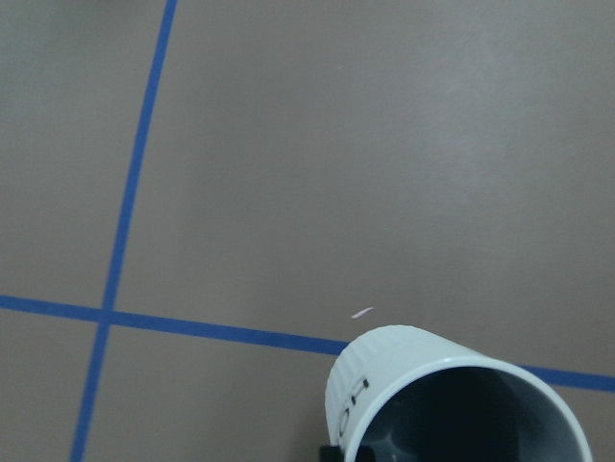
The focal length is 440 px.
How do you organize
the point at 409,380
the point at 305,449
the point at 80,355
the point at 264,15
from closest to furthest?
the point at 409,380 → the point at 305,449 → the point at 80,355 → the point at 264,15

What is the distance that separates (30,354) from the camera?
33.0cm

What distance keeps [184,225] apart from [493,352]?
238 mm

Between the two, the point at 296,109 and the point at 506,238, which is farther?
the point at 296,109

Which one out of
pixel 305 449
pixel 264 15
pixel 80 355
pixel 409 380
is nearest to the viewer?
pixel 409 380

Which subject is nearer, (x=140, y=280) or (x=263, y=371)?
(x=263, y=371)

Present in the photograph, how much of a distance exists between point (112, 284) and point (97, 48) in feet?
0.685

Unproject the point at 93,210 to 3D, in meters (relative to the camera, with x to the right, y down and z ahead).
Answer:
(-0.170, -0.015, 0.352)

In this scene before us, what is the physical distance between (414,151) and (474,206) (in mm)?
59

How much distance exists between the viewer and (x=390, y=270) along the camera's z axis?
1.035 ft

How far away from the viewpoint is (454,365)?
16.9 centimetres

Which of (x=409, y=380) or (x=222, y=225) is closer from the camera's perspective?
(x=409, y=380)

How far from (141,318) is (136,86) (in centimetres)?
19.2

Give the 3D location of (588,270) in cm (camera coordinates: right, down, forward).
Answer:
(19.0, 2.8, 30.1)

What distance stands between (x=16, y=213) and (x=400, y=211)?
1.000 ft

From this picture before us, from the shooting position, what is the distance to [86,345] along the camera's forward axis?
1.074 feet

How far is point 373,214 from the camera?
1.070 feet

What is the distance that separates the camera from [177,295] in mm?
329

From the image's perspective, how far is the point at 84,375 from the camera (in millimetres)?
322

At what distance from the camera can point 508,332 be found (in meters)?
0.298

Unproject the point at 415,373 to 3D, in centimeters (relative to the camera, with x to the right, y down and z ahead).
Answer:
(3.9, 5.3, 16.3)

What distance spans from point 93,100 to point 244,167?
148mm

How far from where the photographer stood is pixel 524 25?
0.347 m
